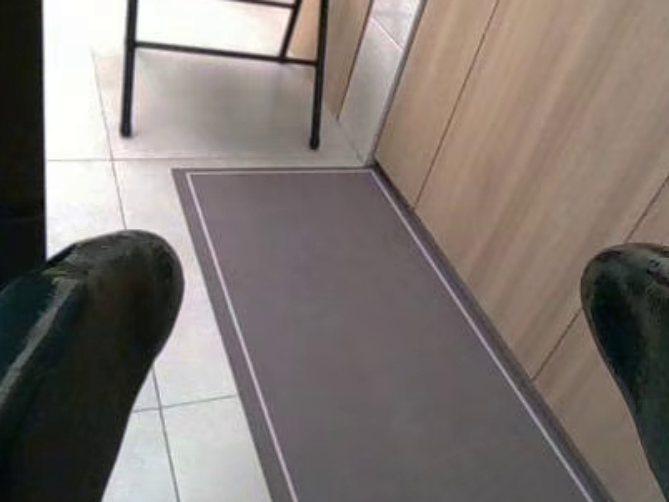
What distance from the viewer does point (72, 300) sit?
0.247 ft

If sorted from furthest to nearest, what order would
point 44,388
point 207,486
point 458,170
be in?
point 458,170
point 207,486
point 44,388

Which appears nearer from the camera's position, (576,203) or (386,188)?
(576,203)

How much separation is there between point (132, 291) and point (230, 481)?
86.9 cm

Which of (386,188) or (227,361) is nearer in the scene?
(227,361)

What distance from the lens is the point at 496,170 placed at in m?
1.19

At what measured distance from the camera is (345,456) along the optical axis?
950mm

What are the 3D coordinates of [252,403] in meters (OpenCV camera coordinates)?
(-0.117, 0.215, 0.974)

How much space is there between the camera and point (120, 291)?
0.09 meters

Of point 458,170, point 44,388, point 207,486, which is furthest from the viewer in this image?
point 458,170

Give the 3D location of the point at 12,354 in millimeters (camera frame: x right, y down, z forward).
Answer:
(-32, 10, 67)

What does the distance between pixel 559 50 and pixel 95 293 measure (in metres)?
1.07

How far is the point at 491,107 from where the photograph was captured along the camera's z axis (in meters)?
1.19

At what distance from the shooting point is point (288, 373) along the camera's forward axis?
1.02 m

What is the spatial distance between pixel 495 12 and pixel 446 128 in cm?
24.4

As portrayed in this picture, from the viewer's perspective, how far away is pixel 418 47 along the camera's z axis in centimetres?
137.2

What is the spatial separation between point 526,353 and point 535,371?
0.109 ft

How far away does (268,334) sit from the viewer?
106.2cm

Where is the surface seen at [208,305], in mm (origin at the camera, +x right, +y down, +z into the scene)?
(-200, 85, 1081)

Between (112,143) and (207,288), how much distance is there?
0.43 metres

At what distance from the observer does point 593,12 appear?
0.96m

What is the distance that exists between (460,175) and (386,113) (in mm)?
305
